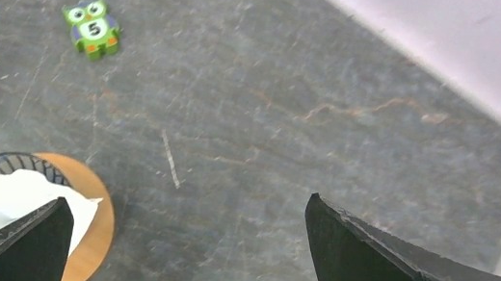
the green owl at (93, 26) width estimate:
5.2 cm
